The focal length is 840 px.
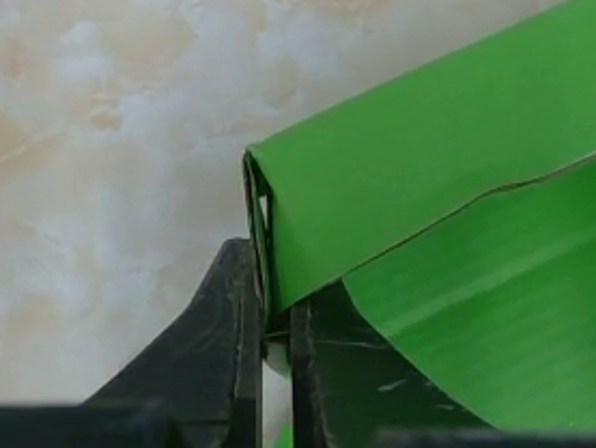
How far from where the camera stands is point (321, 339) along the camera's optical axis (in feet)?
0.324

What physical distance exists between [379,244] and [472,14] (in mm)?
111

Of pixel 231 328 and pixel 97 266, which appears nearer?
pixel 231 328

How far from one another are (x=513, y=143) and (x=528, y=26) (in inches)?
0.72

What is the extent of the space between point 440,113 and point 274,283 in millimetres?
32

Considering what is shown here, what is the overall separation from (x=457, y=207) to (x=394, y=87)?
19 mm

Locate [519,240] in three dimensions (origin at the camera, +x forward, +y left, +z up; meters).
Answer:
(0.190, -0.049, -0.003)

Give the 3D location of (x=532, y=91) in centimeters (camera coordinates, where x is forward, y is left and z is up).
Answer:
(11.3, -3.2, 1.8)

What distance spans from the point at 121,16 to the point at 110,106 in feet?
0.074

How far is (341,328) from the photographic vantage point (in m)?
0.103

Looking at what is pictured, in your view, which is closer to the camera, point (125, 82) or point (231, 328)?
point (231, 328)

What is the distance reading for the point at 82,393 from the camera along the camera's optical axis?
189 mm

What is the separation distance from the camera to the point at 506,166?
0.110 m

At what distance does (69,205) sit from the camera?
19.3cm

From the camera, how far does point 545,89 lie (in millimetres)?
113

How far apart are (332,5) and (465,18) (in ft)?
0.106

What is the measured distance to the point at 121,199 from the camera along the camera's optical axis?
7.63 inches

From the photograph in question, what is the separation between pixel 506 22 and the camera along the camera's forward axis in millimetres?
200

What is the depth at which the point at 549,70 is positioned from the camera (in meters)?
0.114

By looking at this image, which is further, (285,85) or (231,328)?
(285,85)

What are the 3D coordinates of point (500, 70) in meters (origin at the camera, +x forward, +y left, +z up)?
(0.115, -0.028, 0.021)
